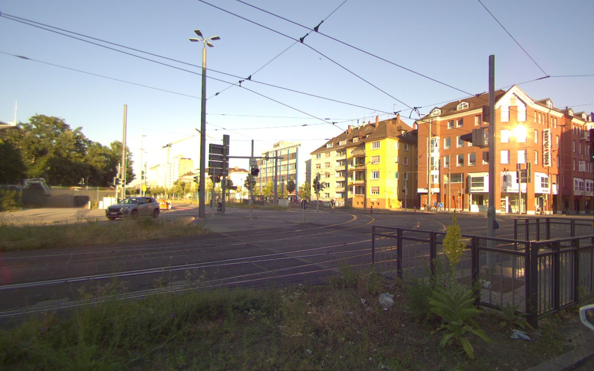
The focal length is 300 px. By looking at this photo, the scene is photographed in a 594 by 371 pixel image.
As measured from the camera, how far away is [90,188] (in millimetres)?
39164

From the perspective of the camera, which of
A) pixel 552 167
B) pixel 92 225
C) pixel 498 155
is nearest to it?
pixel 92 225

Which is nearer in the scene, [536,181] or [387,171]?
[536,181]

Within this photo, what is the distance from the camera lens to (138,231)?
11.4 meters

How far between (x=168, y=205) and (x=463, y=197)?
48.0 metres

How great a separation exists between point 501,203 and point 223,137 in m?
47.9

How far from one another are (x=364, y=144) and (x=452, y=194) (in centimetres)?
2278

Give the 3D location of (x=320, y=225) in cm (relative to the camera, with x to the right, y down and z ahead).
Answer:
(106, 184, 1553)

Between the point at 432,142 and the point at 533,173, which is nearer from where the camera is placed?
the point at 533,173

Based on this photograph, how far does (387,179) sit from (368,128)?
61.3 ft

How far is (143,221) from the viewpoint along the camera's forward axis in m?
12.9

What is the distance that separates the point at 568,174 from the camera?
55785 millimetres

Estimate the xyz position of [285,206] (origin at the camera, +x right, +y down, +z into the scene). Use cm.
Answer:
(-184, 225, 3932)

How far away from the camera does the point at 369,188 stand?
227ft

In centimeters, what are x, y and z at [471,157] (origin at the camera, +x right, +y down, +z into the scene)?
(3337, -567, 5883)

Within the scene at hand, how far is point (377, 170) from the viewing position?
67.0 m

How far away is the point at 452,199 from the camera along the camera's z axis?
54737 millimetres

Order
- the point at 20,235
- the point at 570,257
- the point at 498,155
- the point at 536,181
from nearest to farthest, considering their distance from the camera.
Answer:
the point at 570,257
the point at 20,235
the point at 536,181
the point at 498,155

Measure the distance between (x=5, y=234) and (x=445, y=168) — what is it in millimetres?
58966

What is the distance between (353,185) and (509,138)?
33.0 meters

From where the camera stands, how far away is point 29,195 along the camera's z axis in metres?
36.0

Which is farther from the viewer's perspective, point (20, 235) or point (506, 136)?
point (506, 136)

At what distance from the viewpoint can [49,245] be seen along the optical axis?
845 centimetres
